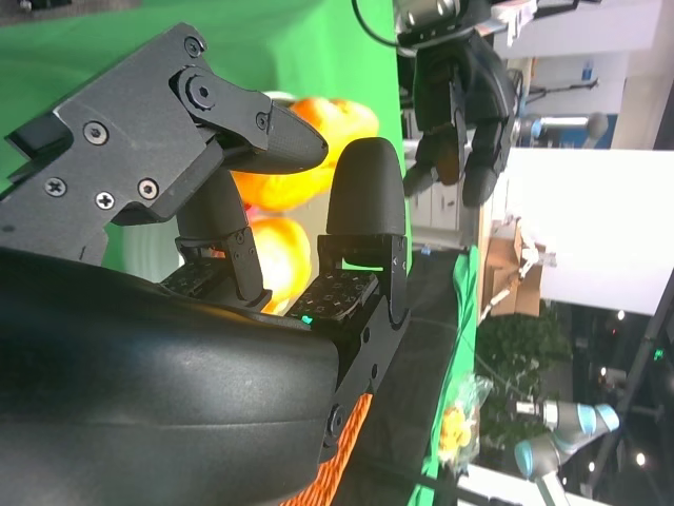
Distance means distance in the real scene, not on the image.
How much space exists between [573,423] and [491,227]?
1298 millimetres

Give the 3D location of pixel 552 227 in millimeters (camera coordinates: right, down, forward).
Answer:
(1181, -138, 2285)

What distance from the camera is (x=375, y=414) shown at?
3.194 ft

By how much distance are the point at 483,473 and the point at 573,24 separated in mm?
3477

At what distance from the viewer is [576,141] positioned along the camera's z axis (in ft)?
8.968

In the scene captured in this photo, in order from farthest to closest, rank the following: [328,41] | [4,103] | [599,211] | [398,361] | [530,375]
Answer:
[530,375] → [599,211] → [398,361] → [328,41] → [4,103]

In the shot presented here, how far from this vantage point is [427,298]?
1.238 metres

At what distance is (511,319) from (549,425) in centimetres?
308.1

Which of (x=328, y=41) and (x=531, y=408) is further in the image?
(x=531, y=408)

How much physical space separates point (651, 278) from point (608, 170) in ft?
2.253

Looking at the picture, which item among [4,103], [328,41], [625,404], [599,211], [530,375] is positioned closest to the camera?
[4,103]

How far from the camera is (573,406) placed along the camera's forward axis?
3.829 feet

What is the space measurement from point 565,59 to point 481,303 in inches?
113.23

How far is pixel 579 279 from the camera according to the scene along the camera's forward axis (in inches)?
93.52

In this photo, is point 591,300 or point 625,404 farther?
point 625,404

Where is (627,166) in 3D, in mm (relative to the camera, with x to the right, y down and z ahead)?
(1419, -427, 2014)

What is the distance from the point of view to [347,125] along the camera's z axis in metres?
0.258

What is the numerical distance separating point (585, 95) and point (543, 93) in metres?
0.366

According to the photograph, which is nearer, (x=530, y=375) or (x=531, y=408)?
(x=531, y=408)

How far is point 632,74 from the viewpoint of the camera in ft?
12.195

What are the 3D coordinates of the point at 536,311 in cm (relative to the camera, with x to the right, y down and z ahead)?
(111.8, 34.4, 234.0)

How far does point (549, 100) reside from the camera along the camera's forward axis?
4.020 meters

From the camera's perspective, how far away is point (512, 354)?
412.9cm
